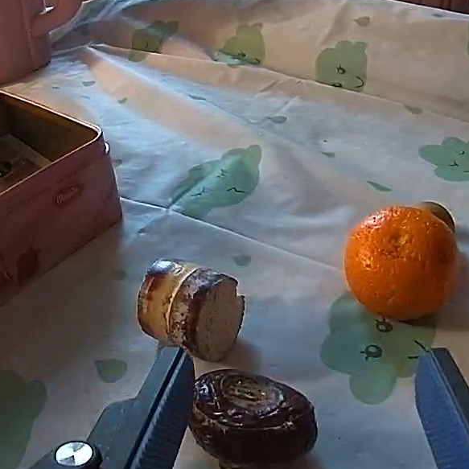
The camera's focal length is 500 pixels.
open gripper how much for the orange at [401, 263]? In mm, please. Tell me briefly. For the orange at [401, 263], the width is 45mm.
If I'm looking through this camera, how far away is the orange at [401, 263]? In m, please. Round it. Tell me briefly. From where the picture was taken, the orange at [401, 263] is about 0.18m away.
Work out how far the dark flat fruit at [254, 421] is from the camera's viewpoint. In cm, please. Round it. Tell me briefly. The camera is separated from the dark flat fruit at [254, 421] by 13cm.
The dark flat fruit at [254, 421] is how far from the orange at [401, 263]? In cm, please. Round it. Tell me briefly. The Euclidean distance from the orange at [401, 263] to the dark flat fruit at [254, 421] measures 8cm.
